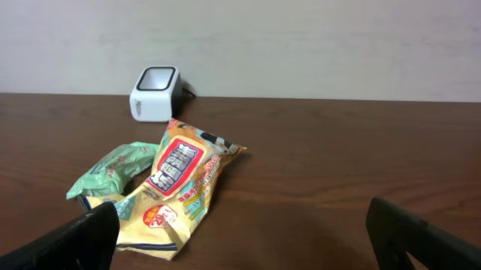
(1) Relative to the teal packet at x=109, y=169, does the white barcode scanner belong to the foreground or the background of the shot?
A: the background
B: the foreground
Solution: A
(2) If a robot cleared objects in order of distance from the camera, nearest first, would the teal packet at x=109, y=169 be cleared before the white barcode scanner?
A: no
B: yes
Solution: B
(3) Is the gripper's right side, from the camera's view, the side facing the white barcode scanner?
A: yes
B: no
Solution: B
